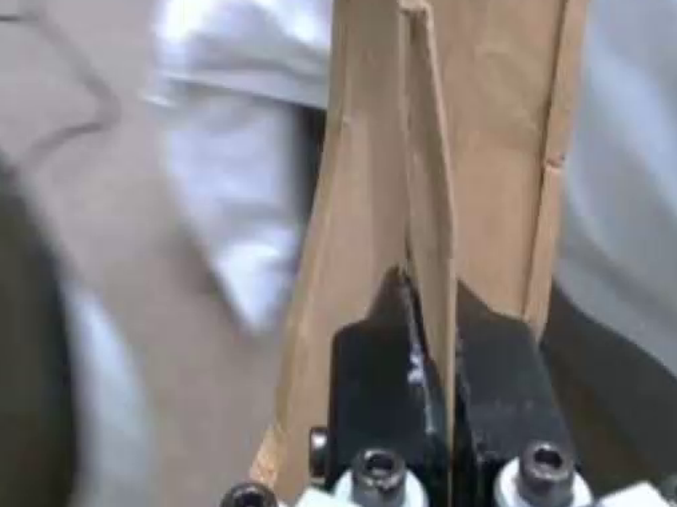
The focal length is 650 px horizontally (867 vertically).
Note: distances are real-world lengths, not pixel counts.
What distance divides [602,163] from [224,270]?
1.676ft

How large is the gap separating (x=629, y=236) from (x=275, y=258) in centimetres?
52.9

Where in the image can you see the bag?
(466, 58)

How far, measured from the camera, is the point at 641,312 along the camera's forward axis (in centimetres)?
38.6

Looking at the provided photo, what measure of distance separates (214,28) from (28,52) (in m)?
0.77

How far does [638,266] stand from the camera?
1.238ft

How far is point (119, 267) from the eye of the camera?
2.871 feet

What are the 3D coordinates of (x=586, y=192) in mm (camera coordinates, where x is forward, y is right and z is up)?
(398, 155, 28)

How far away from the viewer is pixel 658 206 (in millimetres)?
357

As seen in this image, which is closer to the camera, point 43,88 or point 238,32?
point 238,32

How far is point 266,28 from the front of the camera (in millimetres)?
700

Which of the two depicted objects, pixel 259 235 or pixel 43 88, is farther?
pixel 43 88

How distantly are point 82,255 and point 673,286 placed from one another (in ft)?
2.50

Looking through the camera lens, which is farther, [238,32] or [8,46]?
[8,46]

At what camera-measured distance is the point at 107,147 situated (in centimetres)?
106.8

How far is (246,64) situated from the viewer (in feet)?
2.40

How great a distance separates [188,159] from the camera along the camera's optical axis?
2.511 feet

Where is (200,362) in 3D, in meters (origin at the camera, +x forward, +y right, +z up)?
(0.764, -0.160, -0.097)
